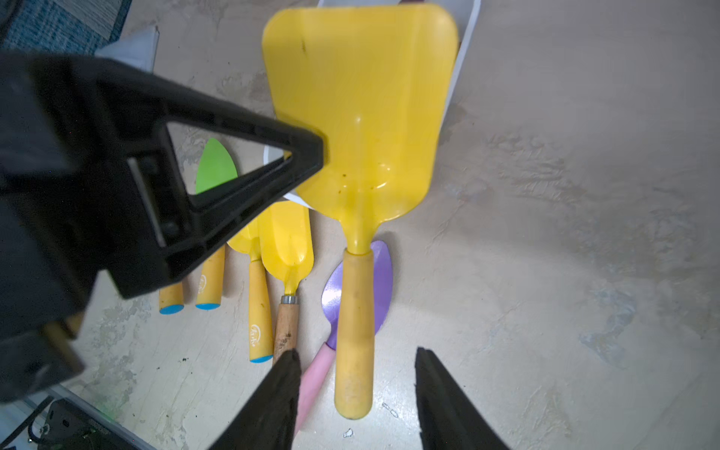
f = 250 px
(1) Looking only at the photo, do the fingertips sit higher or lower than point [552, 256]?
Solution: lower
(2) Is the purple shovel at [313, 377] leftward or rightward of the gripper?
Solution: left
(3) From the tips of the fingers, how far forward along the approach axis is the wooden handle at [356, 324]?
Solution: 3.5 centimetres
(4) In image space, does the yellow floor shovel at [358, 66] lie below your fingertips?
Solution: no
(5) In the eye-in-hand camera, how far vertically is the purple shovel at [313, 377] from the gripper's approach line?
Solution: down 15.7 centimetres
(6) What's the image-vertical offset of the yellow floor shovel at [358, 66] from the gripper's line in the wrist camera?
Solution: up 9.5 centimetres
